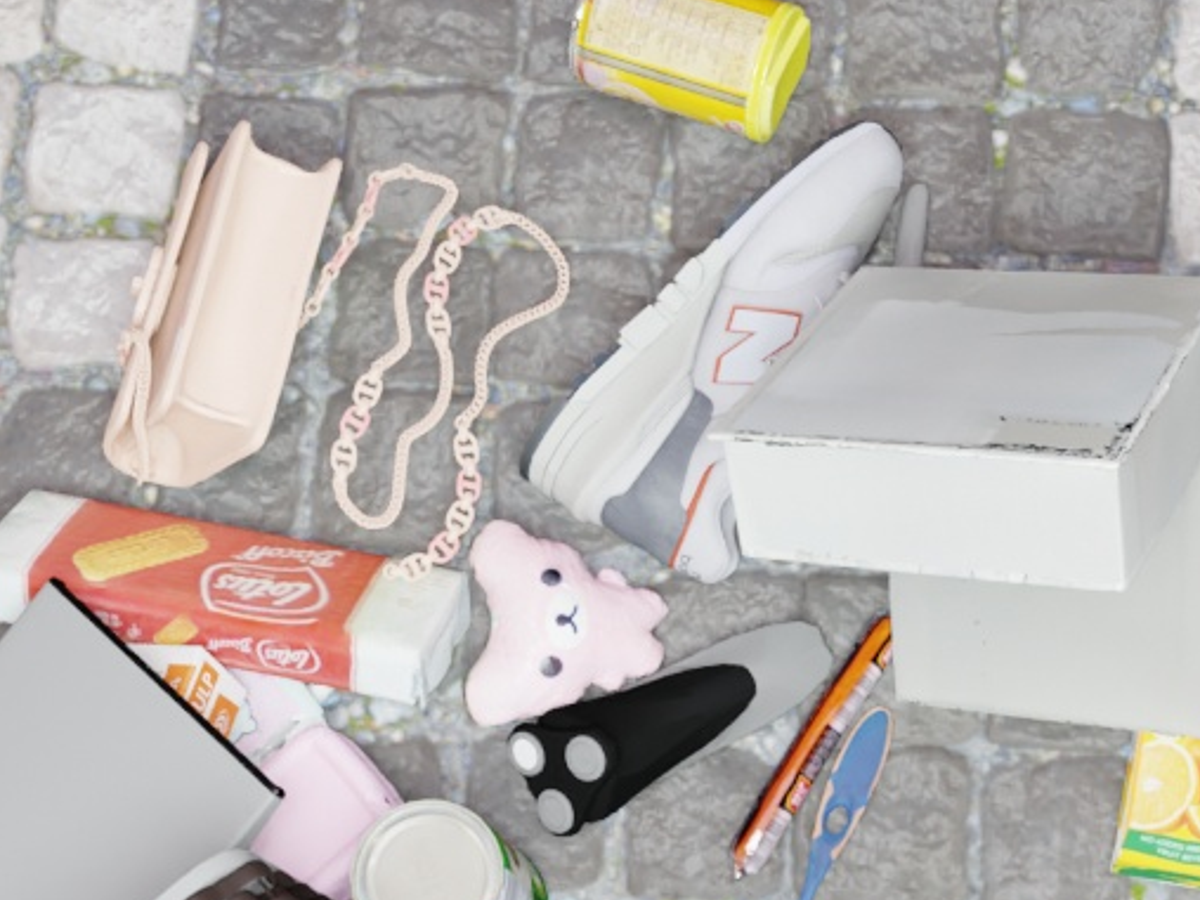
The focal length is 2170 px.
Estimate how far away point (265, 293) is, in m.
1.00
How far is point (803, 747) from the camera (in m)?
1.01
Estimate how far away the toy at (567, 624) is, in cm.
102.4
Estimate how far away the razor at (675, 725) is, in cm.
101.4
